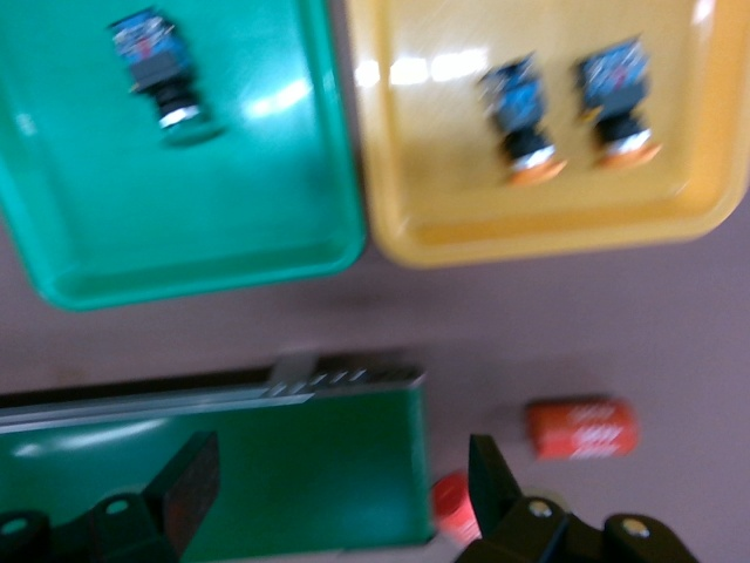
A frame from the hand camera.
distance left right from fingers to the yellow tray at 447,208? 6.5 cm to the right.
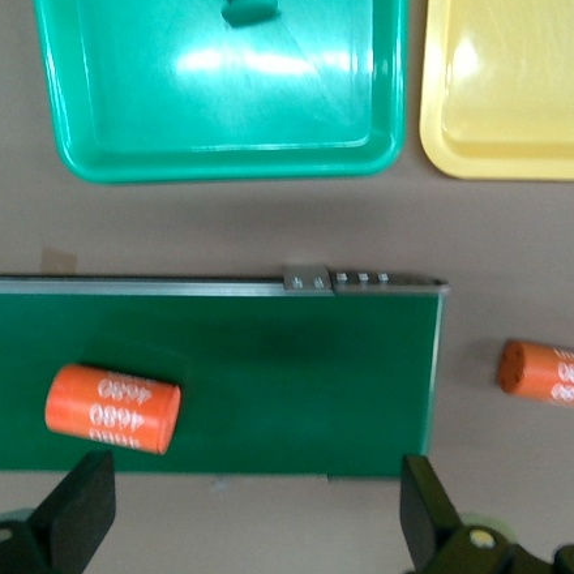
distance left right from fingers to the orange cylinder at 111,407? 11.6 cm to the left.
